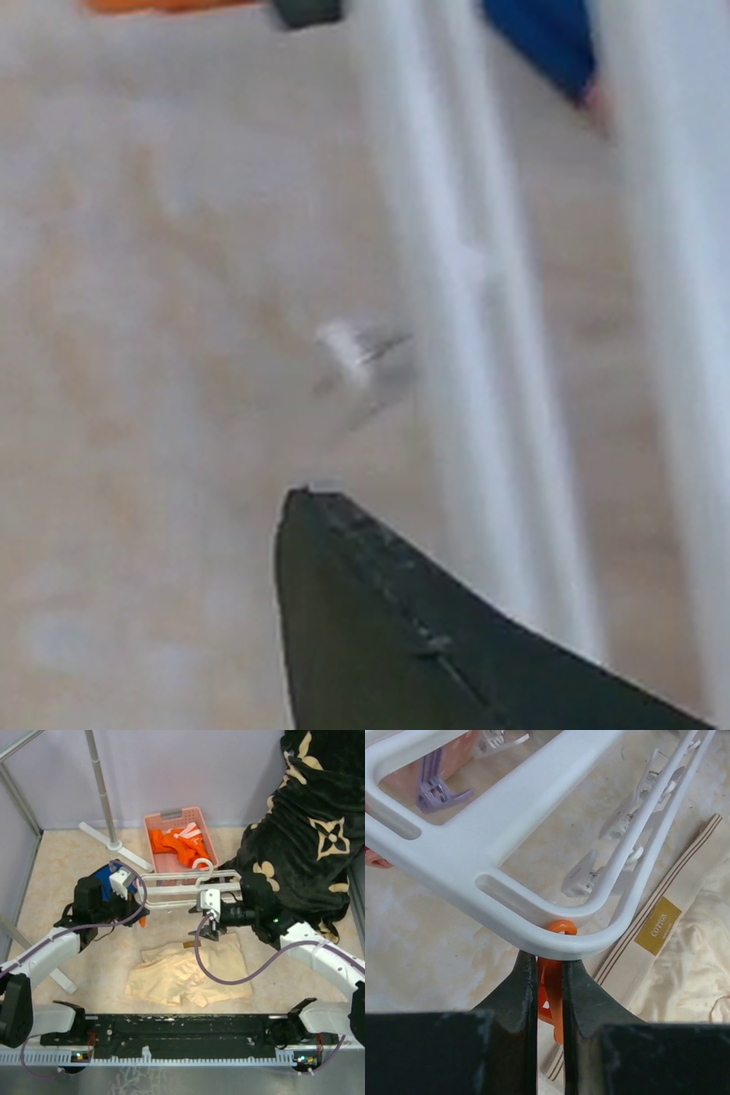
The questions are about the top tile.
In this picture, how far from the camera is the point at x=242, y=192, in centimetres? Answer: 40.1
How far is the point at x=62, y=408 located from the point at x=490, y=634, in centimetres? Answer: 26.1
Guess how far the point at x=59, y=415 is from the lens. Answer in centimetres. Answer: 35.7
